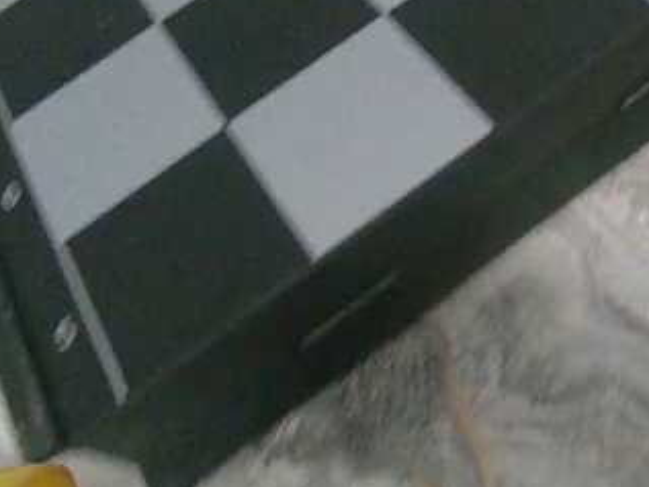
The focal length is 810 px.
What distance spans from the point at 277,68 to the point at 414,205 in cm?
4.7

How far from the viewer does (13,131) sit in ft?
0.631

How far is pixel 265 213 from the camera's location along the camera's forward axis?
0.506ft

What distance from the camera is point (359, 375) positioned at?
17.6 centimetres

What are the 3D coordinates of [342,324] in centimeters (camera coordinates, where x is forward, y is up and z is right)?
(16.1, -1.6, 0.4)

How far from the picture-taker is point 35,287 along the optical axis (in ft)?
0.550

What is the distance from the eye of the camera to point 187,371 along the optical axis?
147 mm

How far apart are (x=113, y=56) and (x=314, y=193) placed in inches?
2.71

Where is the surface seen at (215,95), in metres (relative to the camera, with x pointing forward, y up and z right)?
(0.174, 0.031, -0.022)

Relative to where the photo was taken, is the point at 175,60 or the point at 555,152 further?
the point at 175,60

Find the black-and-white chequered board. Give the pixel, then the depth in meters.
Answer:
(375, 62), 0.161 meters

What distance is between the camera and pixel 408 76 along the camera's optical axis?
156mm

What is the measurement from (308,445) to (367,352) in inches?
0.89

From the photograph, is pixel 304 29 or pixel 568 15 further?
pixel 304 29

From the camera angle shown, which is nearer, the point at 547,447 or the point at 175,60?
the point at 547,447

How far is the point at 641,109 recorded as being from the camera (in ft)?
0.518

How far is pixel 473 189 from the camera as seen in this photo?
0.147 meters

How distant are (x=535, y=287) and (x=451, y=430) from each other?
35mm
